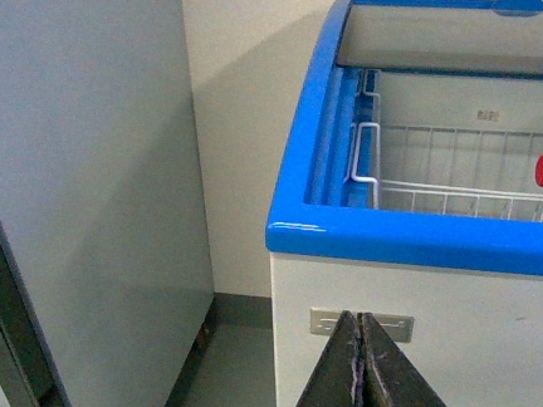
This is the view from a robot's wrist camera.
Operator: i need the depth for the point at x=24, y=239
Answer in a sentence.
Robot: Looking through the camera, the point at x=24, y=239 is about 55.2 cm away.
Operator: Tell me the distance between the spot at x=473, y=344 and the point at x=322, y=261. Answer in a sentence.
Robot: The segment joining the spot at x=473, y=344 and the point at x=322, y=261 has a length of 12.6 cm.
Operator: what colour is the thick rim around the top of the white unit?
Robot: blue
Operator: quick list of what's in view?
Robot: white chest unit with coloured rim, wire basket, tall grey panel, wall, floor, dark gripper
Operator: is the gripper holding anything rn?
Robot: no, nothing visible in it
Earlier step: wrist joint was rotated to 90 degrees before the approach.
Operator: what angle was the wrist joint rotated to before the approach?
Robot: 90 degrees
